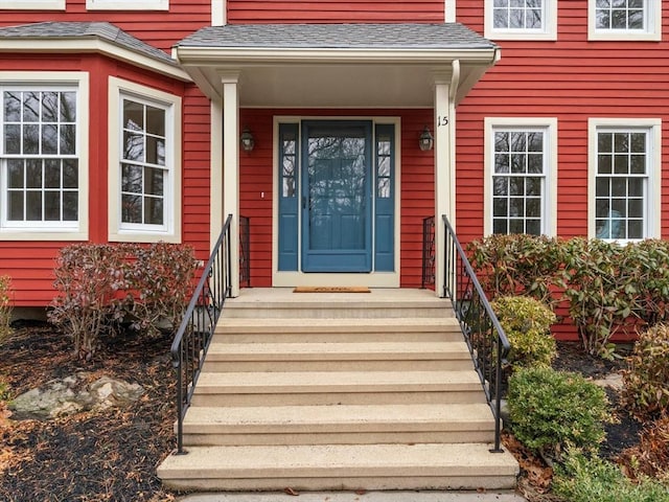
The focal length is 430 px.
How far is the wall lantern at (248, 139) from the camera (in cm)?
557.0
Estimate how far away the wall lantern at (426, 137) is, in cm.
562.5
